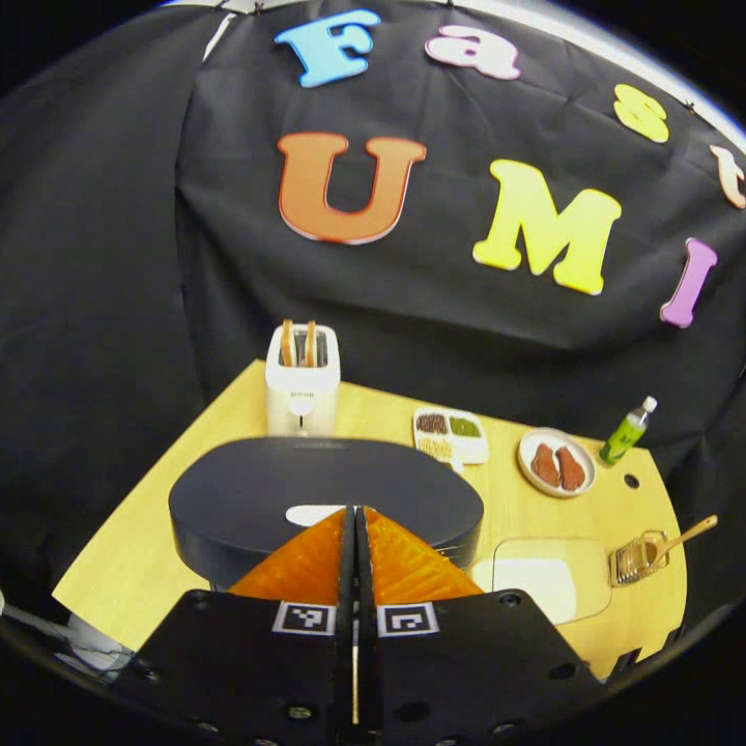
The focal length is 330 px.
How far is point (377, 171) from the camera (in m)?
0.56
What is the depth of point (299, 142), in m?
0.54
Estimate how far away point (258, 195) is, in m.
0.61
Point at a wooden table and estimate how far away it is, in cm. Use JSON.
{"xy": [140, 560], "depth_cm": 30.9}
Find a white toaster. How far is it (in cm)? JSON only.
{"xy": [300, 383], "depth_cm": 47.3}
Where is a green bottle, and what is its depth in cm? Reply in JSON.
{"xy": [627, 430], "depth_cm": 52.4}
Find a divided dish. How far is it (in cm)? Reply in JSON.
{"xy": [451, 435], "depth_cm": 62.6}
